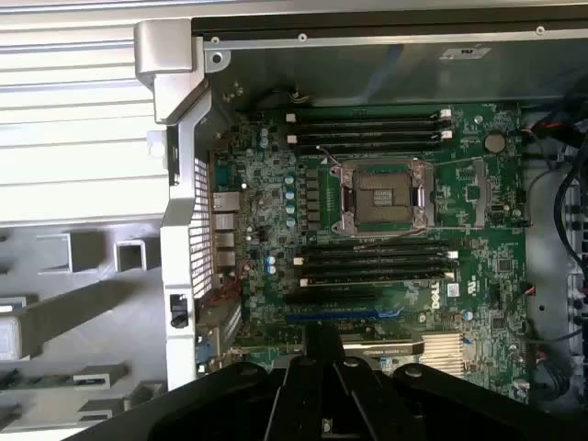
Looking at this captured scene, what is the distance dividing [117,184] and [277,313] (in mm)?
213

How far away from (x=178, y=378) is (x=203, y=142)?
6.54 inches

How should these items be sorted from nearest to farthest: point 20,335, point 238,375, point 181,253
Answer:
point 238,375
point 181,253
point 20,335

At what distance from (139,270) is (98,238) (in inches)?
2.10

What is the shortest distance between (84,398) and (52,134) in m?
0.275

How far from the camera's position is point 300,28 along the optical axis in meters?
0.207

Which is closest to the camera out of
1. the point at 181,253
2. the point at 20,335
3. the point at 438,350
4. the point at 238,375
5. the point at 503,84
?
the point at 238,375

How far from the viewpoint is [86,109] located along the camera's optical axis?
14.61 inches

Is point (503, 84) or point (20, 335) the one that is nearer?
point (20, 335)

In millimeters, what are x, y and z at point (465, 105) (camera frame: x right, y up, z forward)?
(173, 120, 360)

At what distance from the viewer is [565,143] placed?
369mm

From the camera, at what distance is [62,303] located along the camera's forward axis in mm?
288

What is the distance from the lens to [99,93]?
0.371m

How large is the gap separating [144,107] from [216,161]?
10.0cm

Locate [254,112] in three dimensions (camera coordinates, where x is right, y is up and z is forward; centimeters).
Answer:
(-3.9, 11.2, 36.0)

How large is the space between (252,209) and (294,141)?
0.078 meters

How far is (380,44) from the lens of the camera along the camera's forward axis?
209mm

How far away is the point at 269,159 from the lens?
36.0cm

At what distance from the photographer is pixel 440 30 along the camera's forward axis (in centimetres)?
20.7

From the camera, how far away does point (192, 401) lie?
8.5 cm

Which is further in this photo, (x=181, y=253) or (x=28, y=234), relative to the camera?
(x=28, y=234)

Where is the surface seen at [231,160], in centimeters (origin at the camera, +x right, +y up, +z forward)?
(-6.2, 6.4, 35.9)

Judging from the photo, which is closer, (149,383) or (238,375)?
(238,375)
